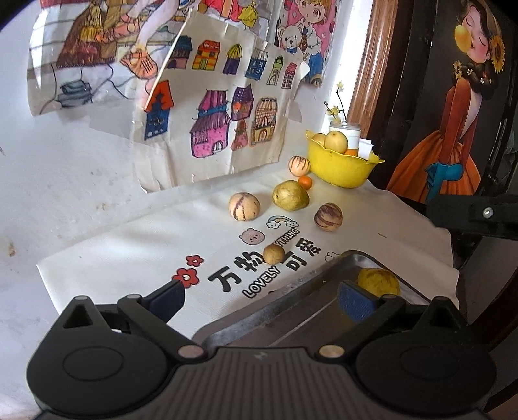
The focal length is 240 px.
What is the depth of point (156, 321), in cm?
7.5
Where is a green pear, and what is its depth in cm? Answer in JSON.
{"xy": [290, 195], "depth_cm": 40.9}
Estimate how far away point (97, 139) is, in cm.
22.7
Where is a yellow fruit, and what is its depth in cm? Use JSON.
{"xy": [379, 281], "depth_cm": 25.0}
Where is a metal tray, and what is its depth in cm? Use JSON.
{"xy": [291, 310], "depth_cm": 25.1}
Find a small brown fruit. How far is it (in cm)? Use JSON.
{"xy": [274, 254], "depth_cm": 30.4}
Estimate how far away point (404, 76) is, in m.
0.641
